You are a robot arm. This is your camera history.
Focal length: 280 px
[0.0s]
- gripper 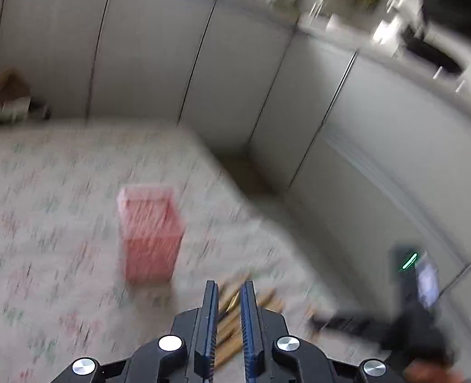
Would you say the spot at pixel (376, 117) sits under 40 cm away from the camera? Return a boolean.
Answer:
False
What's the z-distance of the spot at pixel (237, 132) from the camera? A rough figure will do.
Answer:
137 cm
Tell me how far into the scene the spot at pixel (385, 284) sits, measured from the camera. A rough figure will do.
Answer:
77 cm
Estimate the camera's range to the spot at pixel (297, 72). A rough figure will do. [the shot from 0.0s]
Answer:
111 cm
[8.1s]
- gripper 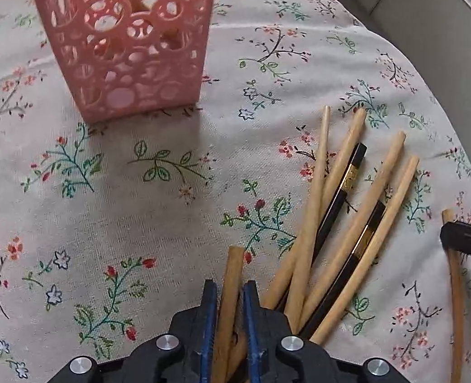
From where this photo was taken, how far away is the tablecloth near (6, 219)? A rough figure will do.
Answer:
11 cm
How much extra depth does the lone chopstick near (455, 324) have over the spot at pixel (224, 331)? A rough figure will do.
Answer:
2 cm
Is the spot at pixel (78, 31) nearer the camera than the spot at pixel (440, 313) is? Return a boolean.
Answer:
True
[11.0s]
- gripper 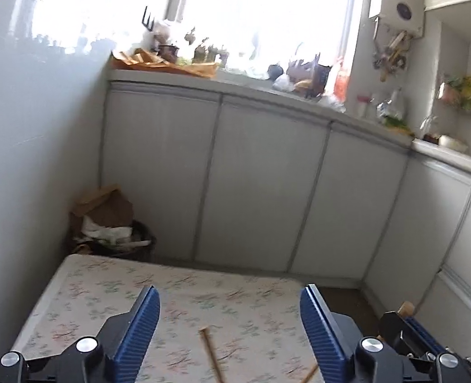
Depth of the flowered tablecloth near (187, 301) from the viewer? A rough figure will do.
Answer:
52 cm
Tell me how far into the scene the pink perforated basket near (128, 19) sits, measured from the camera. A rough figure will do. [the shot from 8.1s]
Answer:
9 cm
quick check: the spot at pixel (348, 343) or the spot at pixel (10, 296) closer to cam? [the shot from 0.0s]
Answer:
The spot at pixel (10, 296)
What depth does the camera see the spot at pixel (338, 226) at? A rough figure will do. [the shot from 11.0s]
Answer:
108 cm
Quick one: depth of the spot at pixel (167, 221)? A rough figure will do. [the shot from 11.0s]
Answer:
101 cm
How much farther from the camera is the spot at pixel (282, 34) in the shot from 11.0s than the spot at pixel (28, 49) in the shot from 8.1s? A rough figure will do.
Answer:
128 cm
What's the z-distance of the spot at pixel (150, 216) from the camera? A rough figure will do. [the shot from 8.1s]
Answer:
13 cm
